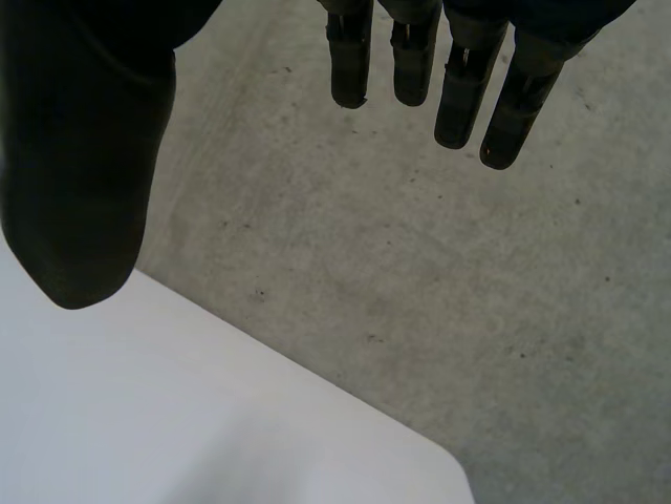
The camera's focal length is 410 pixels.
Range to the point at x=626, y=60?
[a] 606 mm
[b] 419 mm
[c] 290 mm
a
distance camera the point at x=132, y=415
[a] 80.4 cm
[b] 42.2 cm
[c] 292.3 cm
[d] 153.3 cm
b
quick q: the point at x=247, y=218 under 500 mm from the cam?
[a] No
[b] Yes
a
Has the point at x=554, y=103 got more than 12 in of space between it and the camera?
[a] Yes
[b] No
a
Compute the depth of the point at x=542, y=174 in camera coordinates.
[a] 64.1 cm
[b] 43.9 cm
a
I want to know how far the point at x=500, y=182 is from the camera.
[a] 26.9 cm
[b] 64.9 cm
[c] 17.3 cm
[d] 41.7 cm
b
